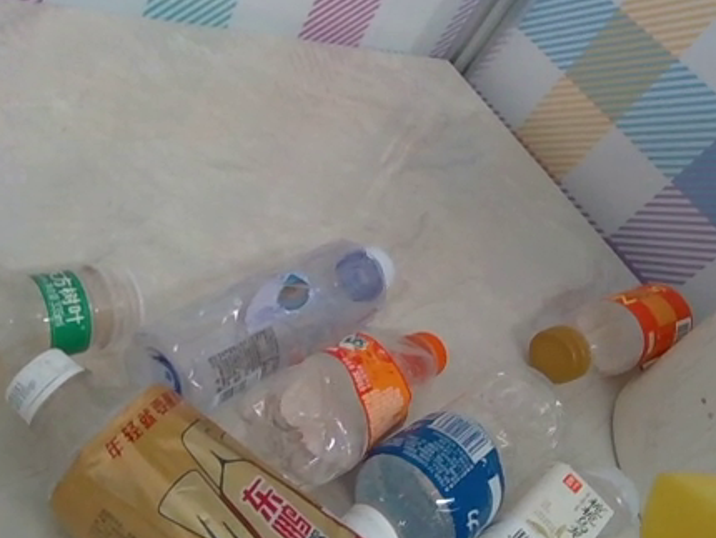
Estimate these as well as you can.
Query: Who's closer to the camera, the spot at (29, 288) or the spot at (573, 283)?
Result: The spot at (29, 288)
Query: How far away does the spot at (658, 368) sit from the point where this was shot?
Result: Approx. 0.490 meters
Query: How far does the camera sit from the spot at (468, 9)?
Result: Approx. 0.795 meters
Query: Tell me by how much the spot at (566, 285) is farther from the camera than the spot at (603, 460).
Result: Approx. 0.133 meters
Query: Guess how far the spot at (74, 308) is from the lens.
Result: Approx. 0.278 meters
